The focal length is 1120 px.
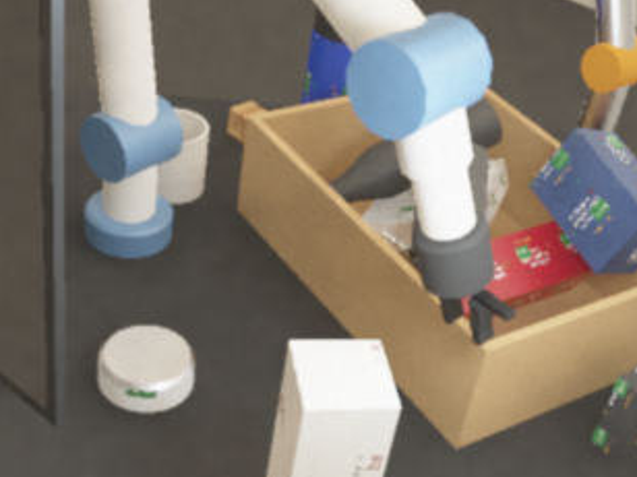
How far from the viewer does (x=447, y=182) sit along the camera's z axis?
80.5cm

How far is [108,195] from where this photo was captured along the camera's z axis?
44.93 inches

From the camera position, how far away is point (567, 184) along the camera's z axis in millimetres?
1113

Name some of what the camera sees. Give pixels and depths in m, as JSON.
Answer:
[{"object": "can", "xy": [145, 368], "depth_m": 0.983}]

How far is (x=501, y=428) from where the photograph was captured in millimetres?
1031

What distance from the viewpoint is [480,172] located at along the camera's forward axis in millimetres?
1119

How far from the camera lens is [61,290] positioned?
69.9cm

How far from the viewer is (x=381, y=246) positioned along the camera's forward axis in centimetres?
103.3

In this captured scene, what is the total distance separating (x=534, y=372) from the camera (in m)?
1.00
